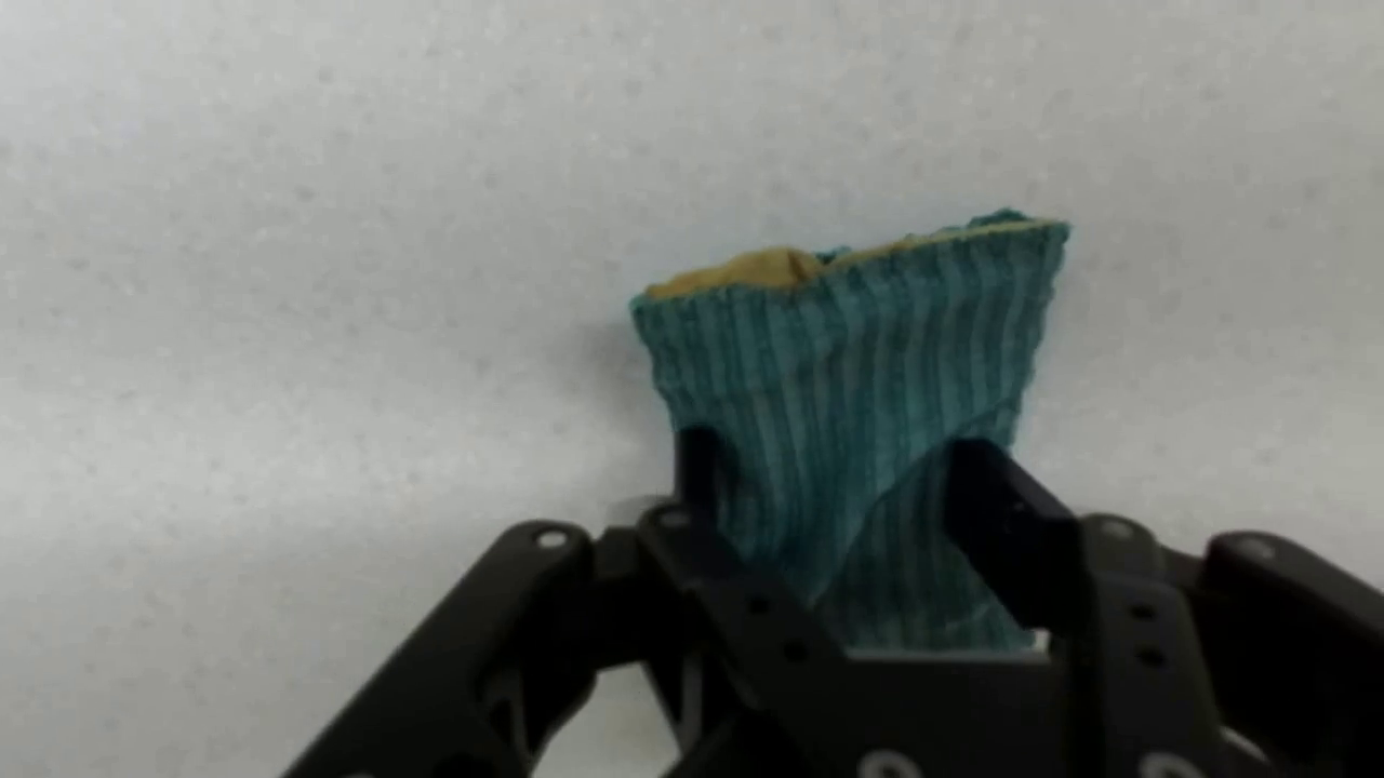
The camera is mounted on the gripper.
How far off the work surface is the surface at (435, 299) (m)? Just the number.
0.000

